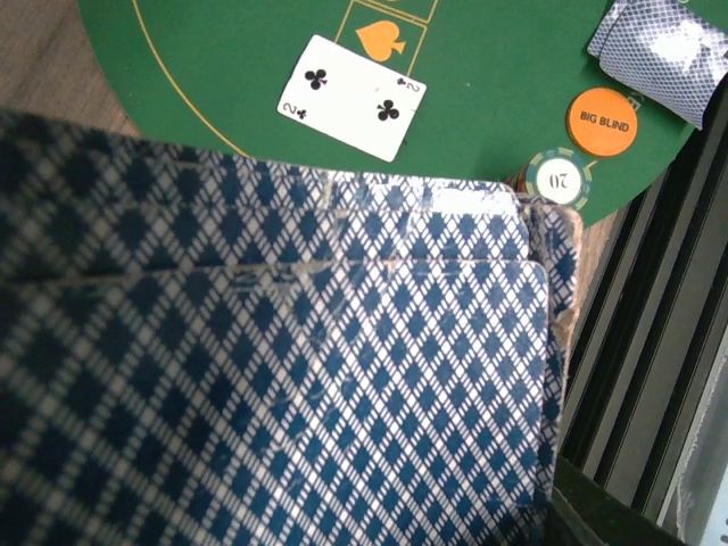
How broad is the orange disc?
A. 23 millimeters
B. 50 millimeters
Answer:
B
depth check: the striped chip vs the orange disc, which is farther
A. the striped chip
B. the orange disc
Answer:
B
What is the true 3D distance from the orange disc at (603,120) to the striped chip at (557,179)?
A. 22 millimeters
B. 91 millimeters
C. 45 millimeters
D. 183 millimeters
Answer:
B
